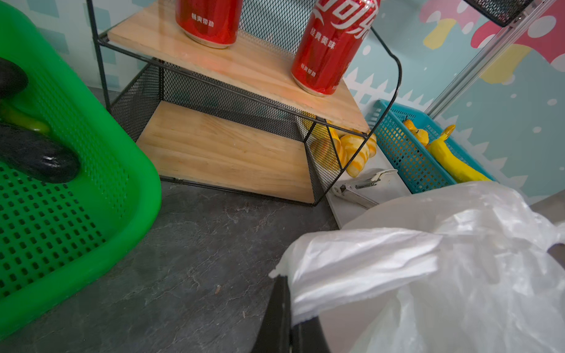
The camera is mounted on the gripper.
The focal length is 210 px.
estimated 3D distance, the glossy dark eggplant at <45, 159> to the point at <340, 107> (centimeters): 33.3
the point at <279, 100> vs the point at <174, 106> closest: point at <279, 100>
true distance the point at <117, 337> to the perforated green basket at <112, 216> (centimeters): 11.2
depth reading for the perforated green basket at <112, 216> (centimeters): 23.9
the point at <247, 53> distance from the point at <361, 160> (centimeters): 33.5
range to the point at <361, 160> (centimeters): 47.6
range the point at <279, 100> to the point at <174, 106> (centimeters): 24.5
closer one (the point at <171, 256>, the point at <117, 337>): point at <117, 337>
